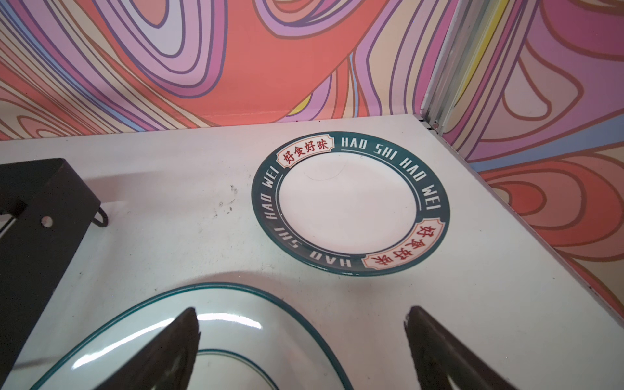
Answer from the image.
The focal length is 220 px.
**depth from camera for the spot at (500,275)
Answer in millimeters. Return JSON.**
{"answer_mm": 187}

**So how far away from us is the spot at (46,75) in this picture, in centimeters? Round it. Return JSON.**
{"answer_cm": 34}

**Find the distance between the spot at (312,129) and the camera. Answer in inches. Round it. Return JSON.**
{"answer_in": 14}

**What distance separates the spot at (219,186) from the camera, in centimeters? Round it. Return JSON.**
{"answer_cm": 27}

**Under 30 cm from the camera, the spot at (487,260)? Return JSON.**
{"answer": true}

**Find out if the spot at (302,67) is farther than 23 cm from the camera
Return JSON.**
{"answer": true}

